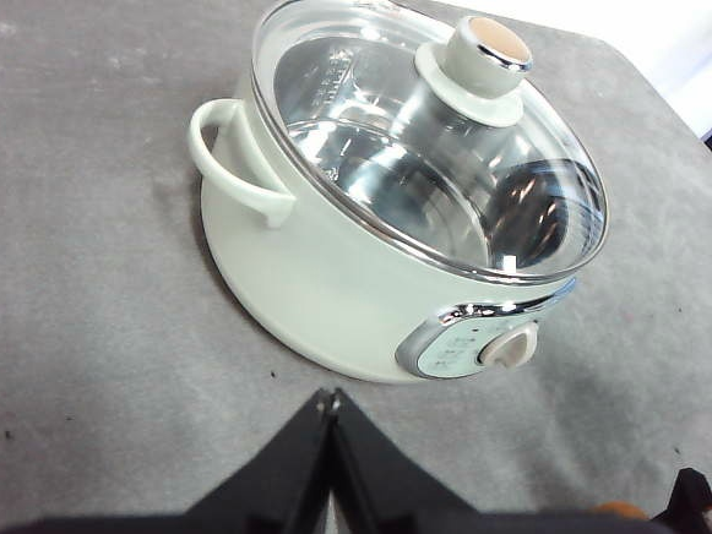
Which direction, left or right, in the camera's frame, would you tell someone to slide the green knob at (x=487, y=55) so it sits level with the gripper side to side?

Left

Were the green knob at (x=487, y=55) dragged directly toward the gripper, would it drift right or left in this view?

Left

